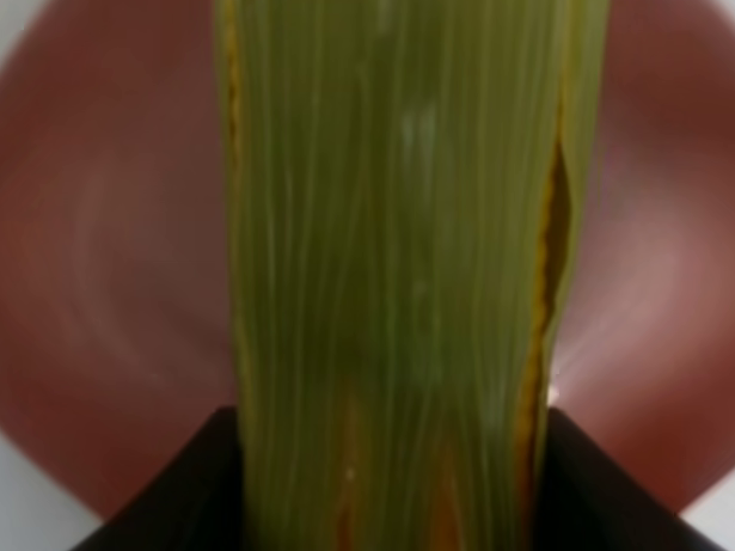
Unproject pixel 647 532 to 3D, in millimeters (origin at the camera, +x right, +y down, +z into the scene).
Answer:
(31, 29, 82)

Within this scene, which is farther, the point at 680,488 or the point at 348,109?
the point at 680,488

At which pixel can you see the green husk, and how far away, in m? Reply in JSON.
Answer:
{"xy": [399, 231], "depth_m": 0.077}

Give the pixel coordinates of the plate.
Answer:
(95, 267)

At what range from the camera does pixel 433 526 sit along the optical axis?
84 millimetres

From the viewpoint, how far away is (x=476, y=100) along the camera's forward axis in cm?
7.4

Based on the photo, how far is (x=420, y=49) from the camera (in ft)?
0.24

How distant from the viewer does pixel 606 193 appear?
0.14 m

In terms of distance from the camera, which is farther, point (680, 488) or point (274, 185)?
point (680, 488)

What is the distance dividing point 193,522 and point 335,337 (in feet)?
0.09

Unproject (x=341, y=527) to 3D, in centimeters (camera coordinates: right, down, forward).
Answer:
(-0.3, 2.9, 8.4)

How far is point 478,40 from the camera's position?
2.86 inches

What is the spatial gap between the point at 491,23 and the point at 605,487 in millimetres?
58

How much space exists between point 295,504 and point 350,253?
3.1 centimetres

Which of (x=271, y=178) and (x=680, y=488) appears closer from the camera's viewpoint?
(x=271, y=178)

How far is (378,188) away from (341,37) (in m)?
0.01

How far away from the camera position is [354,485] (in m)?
0.08

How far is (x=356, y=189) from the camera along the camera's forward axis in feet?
0.25

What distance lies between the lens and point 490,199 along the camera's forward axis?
78mm
